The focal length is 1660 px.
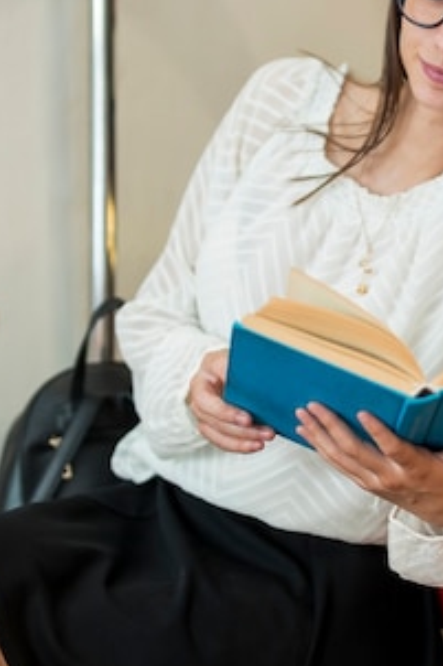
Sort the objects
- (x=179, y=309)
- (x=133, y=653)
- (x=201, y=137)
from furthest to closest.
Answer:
(x=201, y=137), (x=179, y=309), (x=133, y=653)

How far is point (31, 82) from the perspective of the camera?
2.22 meters

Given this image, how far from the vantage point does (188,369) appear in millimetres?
1791

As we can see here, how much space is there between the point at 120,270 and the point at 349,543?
2.60 ft

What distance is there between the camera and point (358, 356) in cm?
139

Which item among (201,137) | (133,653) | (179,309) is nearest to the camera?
(133,653)

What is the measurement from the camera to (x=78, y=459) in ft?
6.72

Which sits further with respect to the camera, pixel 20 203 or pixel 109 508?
pixel 20 203

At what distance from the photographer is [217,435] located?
1.67 metres

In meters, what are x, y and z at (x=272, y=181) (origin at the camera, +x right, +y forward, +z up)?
(0.06, 1.88, 0.17)

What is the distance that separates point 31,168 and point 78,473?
44cm

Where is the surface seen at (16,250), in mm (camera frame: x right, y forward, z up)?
(-272, 2215, 110)

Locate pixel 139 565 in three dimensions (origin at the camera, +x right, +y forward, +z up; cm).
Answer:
(-9, 175, -24)

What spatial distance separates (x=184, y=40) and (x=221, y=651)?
3.62 ft

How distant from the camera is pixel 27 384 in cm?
226

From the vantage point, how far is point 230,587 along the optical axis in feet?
5.59

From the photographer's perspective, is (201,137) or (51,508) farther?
(201,137)

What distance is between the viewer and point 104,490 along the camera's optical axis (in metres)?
1.87

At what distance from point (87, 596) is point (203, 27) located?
1.10 meters

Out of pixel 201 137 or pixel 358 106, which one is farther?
pixel 201 137

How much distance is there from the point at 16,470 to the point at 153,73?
0.66m

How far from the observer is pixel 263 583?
1722 millimetres

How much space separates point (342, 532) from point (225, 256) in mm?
341
